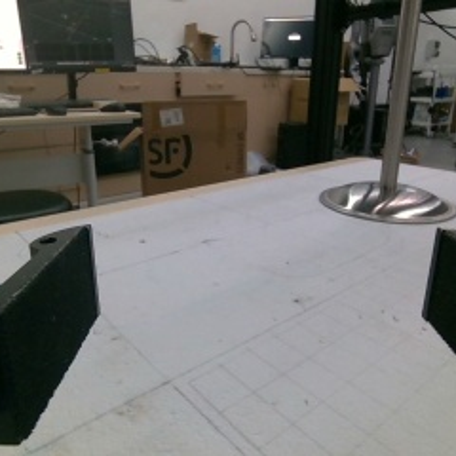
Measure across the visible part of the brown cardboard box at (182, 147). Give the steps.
True size ≈ 49.9 cm
Edge pixels: (143, 147), (246, 147)
Apparent size = 246 − 143 = 103 px
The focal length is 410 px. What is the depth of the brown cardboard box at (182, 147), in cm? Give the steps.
Distance = focal length × true size ÷ apparent size = 410 × 49.9 ÷ 103 = 198.6 cm
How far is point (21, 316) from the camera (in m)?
0.07
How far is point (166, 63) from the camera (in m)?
2.80
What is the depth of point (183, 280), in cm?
28.8
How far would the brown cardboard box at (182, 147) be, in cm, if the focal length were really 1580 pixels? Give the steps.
Distance = focal length × true size ÷ apparent size = 1580 × 49.9 ÷ 103 = 765.5 cm
